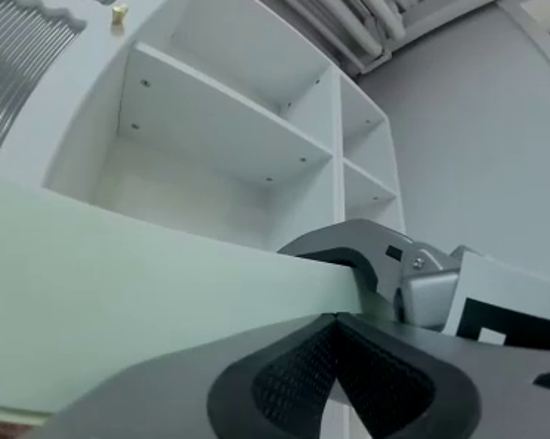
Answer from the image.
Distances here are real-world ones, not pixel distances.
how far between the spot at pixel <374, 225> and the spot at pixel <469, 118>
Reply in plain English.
The 3D distance between the spot at pixel <374, 225> and the spot at pixel <469, 118> comes to 106.0 centimetres.
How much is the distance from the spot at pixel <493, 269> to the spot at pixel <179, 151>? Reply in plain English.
The spot at pixel <493, 269> and the spot at pixel <179, 151> sit about 52.8 centimetres from each other.
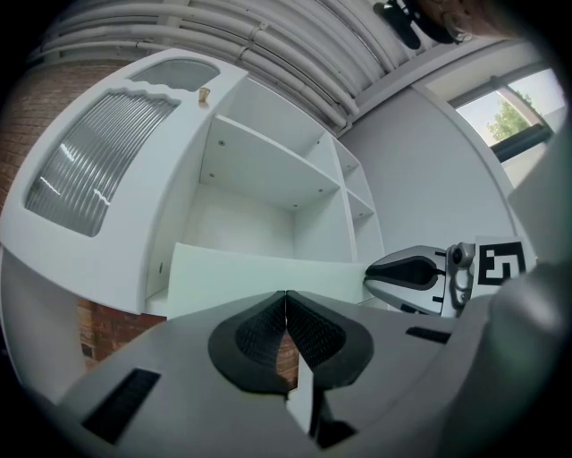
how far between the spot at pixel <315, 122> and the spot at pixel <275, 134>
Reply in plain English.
The 3D distance between the spot at pixel <315, 122> and the spot at pixel <275, 134> comes to 18.1 centimetres.
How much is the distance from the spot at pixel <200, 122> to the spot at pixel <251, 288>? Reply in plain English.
The spot at pixel <200, 122> and the spot at pixel <251, 288> sit about 24.5 centimetres from each other.
